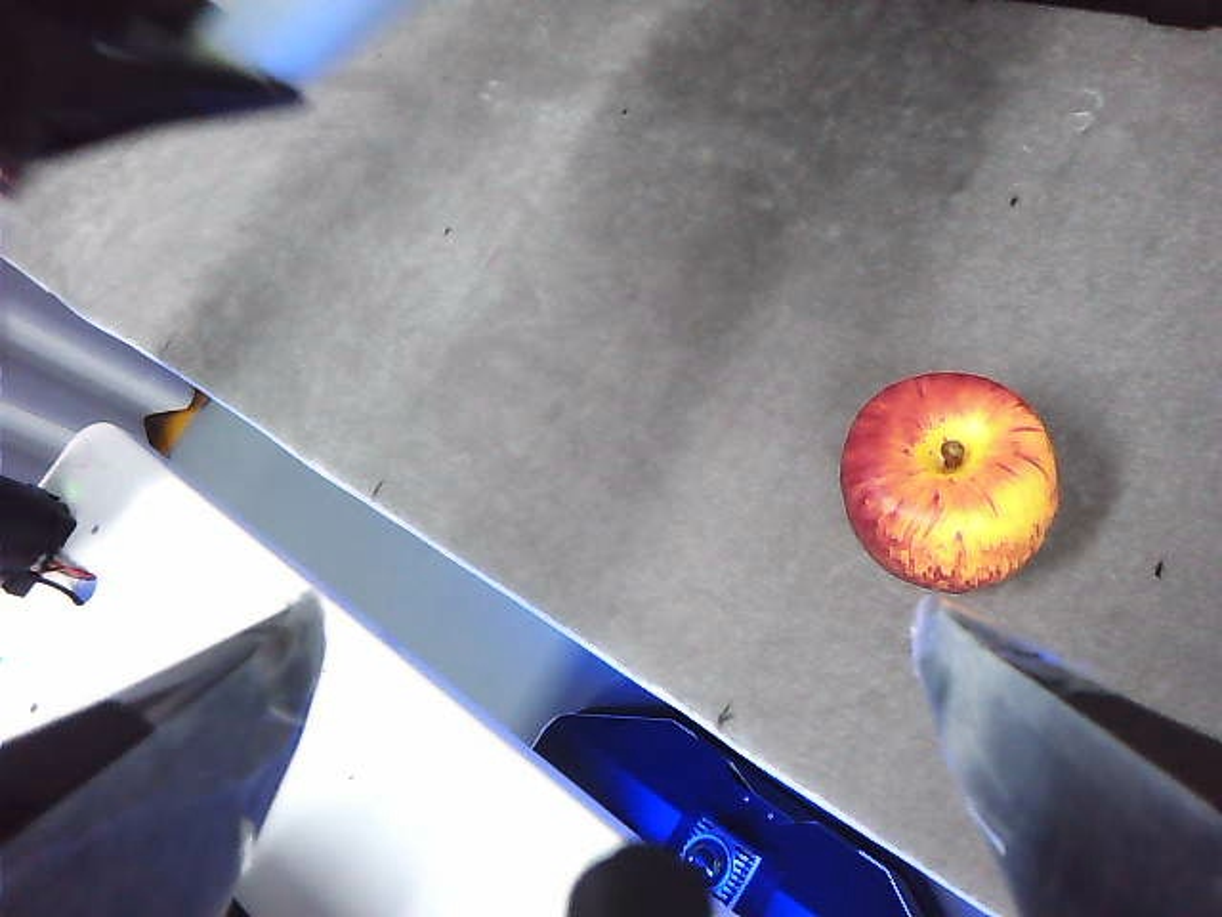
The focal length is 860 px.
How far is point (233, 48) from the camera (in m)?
0.243
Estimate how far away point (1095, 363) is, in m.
0.332
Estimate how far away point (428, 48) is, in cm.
57.7
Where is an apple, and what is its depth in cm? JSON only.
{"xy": [948, 463], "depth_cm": 28.1}
